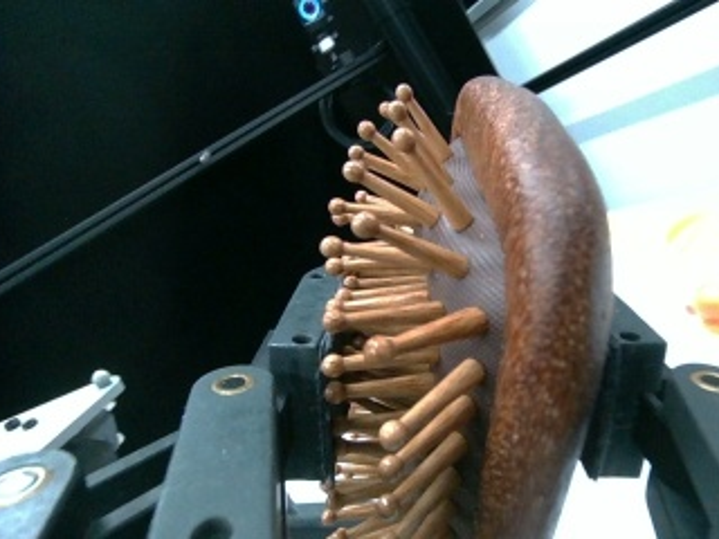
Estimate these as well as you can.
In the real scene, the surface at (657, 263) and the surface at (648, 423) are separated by 16.6 cm, point to point.
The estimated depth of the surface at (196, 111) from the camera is 129.7 cm.
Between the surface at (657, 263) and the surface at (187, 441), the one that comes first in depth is the surface at (187, 441).
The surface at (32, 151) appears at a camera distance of 115.8 cm.
